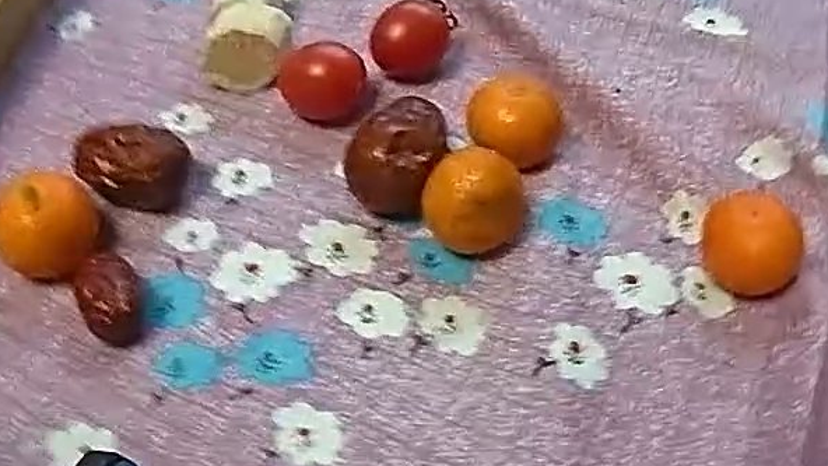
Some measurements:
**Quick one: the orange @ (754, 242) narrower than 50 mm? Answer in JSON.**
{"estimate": true}

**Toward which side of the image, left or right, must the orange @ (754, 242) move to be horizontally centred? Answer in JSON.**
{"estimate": "left"}

